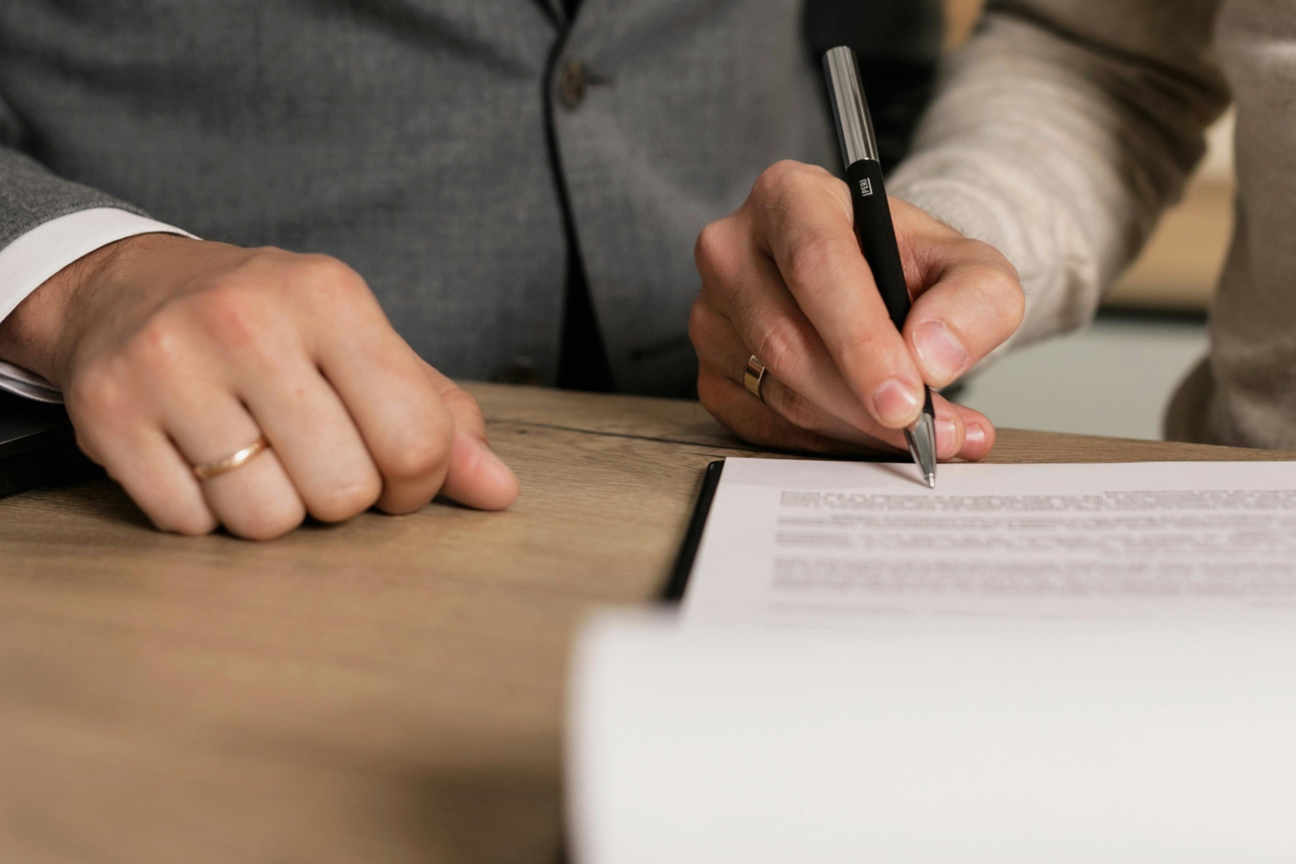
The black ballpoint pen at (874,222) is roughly 0.4 inches across.
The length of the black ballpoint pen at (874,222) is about 5.4 inches.
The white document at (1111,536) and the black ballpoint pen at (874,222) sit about 5.3 inches from each other.
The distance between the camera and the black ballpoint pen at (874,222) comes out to 17.4 inches.
